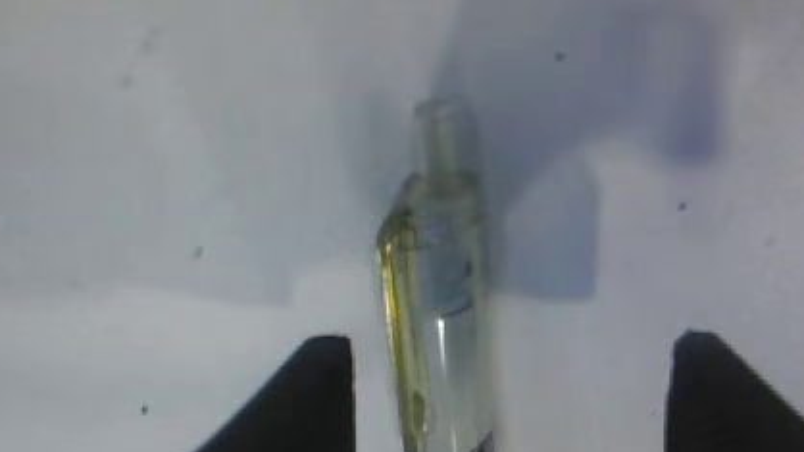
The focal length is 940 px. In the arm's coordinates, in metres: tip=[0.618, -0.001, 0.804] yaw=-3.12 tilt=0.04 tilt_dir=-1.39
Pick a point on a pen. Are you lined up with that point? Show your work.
Pen: at (449, 379)
Where the gripper would land: (510, 305)
Error right in the picture ≈ -0.009 m
Error up in the picture ≈ -0.008 m
Picture right, in the arm's axes = (cos(yaw), sin(yaw)) = (cos(-3.12), sin(-3.12)) = (-1.000, -0.022)
Picture up, in the arm's axes = (-sin(yaw), cos(yaw)) = (0.022, -1.000)
Move = error right × picture right + error up × picture up = -0.009 × (-1.000, -0.022) + (-0.008) × (0.022, -1.000) = (0.009, 0.008) m
Goal = tip + move = (0.618, -0.001) + (0.009, 0.008) = (0.627, 0.007) m
Distance to move = √(0.009² + 0.008²) = 0.012 m
Lined up (within 0.02 m)? 0.012 < 0.02, so yes
